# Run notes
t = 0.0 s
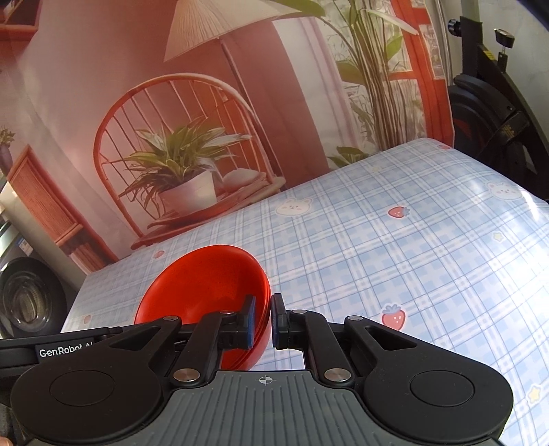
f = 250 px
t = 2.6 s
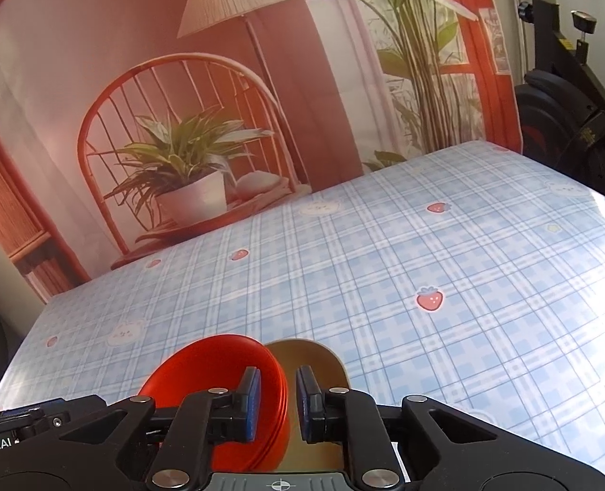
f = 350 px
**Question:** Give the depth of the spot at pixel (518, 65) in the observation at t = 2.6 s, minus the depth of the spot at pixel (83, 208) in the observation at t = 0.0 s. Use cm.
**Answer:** 26.8 centimeters

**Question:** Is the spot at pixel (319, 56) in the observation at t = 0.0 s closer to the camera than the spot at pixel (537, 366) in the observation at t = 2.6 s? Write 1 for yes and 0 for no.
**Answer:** 0

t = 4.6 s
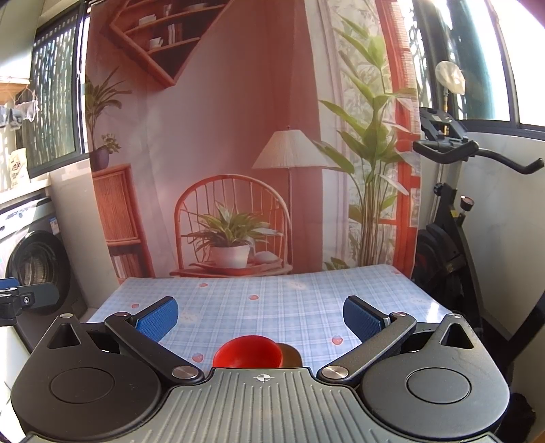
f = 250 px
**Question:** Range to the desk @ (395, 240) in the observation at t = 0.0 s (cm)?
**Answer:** approximately 29.4 centimeters

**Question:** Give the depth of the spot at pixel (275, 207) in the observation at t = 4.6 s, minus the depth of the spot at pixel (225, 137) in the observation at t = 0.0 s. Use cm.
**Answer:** 32.9 centimeters

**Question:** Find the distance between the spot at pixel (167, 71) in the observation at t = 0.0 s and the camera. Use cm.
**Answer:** approximately 41.5 centimeters

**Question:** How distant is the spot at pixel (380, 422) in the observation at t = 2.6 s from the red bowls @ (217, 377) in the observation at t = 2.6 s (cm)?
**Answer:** approximately 14.6 centimeters

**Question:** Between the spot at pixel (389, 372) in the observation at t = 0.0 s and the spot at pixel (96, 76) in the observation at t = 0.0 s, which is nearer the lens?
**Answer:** the spot at pixel (389, 372) in the observation at t = 0.0 s

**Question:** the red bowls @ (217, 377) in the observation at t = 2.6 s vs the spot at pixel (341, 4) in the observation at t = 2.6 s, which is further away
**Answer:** the spot at pixel (341, 4) in the observation at t = 2.6 s

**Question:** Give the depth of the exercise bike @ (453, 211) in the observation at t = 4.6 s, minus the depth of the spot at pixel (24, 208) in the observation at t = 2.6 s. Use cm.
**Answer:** 13.4 centimeters

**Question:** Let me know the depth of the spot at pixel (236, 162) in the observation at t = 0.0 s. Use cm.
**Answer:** approximately 57.3 centimeters

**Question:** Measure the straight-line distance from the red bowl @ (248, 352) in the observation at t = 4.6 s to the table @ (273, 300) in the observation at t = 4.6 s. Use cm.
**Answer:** approximately 25.7 centimeters

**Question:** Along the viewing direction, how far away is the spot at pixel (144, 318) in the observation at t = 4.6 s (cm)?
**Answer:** approximately 9.6 centimeters

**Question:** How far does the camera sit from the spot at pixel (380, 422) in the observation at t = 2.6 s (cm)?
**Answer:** approximately 7.4 centimeters

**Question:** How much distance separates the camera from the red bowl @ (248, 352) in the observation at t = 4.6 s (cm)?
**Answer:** approximately 44.3 centimeters

